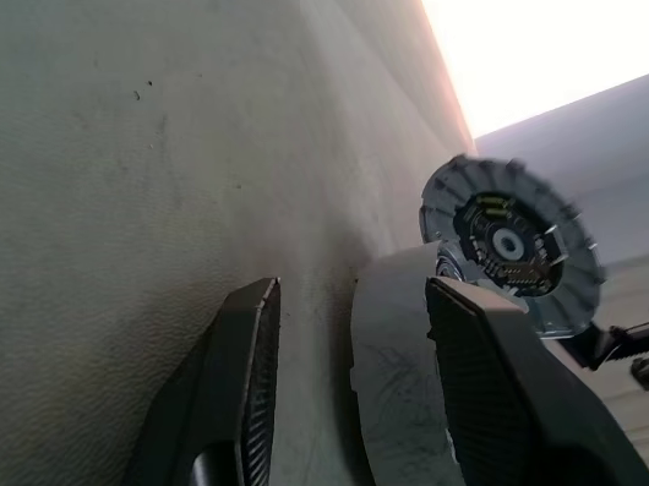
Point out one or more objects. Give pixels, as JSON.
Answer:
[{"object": "lid", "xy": [507, 243]}]

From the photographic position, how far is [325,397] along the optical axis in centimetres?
12.7

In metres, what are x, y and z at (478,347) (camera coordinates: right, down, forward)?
(0.024, 0.016, 0.076)

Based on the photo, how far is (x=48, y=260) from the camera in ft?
0.242

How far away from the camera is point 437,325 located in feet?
0.321

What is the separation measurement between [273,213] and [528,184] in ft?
0.360

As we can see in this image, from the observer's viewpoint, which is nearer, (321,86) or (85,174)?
(85,174)

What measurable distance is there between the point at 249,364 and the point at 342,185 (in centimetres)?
12.7

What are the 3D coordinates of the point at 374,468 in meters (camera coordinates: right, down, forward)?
(0.012, 0.057, 0.120)

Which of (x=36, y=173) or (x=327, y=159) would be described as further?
(x=327, y=159)

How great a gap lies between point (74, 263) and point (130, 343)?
0.016 metres

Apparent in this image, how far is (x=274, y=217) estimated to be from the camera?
13.6 centimetres

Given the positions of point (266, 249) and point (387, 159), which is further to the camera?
point (387, 159)

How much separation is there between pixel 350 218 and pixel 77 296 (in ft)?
0.415

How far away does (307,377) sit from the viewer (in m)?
0.123

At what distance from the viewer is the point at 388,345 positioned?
0.427ft

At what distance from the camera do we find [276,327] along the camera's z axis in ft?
0.345

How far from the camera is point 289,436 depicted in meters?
0.108
